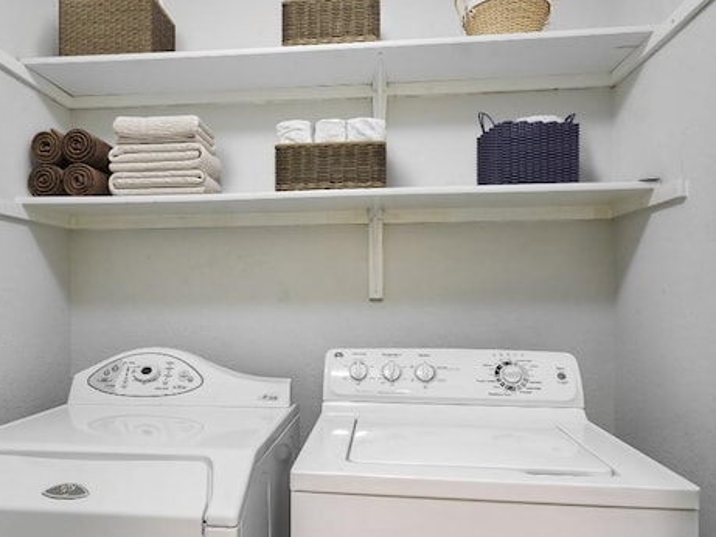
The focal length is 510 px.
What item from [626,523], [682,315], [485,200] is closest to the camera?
[626,523]

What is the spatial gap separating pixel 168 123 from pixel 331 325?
0.83 metres

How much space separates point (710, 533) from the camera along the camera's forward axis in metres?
1.20

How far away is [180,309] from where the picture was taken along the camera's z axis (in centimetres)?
180

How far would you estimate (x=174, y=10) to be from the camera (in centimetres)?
186

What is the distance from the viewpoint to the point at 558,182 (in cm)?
150

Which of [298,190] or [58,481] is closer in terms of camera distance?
[58,481]

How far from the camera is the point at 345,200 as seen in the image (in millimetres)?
1575

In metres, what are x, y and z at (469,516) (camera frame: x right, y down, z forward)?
(0.20, 0.44, 0.91)

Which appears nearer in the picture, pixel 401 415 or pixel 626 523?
pixel 626 523

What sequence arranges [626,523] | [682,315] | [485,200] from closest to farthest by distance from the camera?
[626,523]
[682,315]
[485,200]

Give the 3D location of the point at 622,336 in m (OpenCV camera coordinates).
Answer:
(0.84, 0.22, 1.70)

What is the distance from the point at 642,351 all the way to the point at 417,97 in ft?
3.52

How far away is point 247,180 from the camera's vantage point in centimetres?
182

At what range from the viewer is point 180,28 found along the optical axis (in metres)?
1.86

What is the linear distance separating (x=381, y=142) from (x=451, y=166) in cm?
39

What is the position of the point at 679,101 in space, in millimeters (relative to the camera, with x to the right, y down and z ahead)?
(795, -412, 1352)

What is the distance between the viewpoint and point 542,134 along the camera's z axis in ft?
4.88

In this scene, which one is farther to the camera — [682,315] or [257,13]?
[257,13]

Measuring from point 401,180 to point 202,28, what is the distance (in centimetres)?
90

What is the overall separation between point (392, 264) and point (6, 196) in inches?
48.1

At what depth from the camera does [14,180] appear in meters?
1.51

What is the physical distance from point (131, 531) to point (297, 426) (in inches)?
28.6
